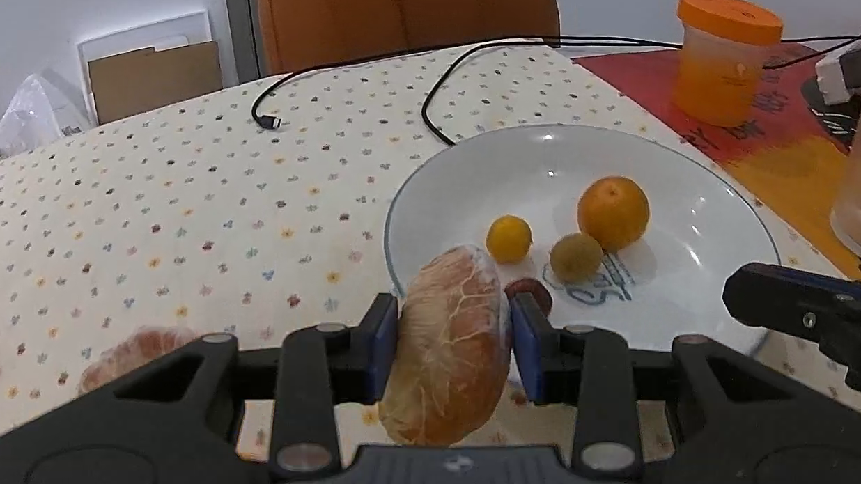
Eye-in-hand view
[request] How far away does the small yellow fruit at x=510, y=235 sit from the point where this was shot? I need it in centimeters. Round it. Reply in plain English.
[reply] In camera coordinates, the small yellow fruit at x=510, y=235 has a depth of 27 cm.
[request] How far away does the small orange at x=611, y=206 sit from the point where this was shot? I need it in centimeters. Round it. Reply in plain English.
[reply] In camera coordinates, the small orange at x=611, y=206 has a depth of 27 cm.
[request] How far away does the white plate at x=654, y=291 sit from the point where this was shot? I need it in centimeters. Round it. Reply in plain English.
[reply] In camera coordinates, the white plate at x=654, y=291 has a depth of 26 cm.
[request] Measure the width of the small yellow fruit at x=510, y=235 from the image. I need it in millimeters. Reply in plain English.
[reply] The real width of the small yellow fruit at x=510, y=235 is roughly 25 mm.
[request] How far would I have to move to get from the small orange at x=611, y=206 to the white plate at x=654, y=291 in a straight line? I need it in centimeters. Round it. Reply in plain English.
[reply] A straight line from the small orange at x=611, y=206 to the white plate at x=654, y=291 would be 5 cm long.
